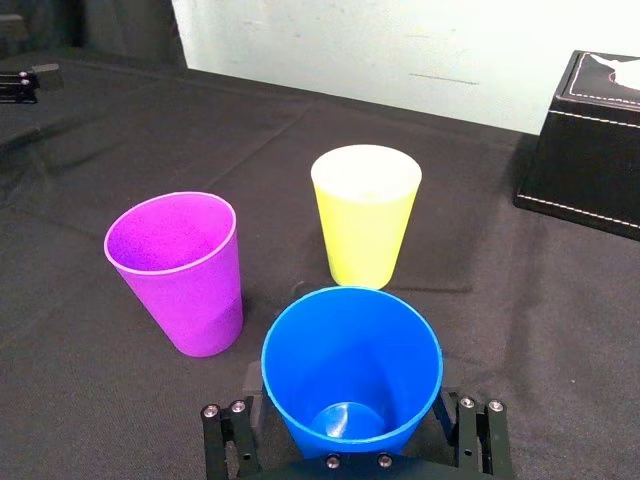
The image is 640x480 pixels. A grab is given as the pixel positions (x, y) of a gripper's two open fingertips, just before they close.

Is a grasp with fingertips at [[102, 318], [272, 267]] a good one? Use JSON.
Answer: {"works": true}

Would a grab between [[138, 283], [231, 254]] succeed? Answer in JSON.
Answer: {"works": false, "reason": "too_narrow"}

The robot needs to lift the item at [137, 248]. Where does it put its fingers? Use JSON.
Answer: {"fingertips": [[104, 299], [261, 245]]}

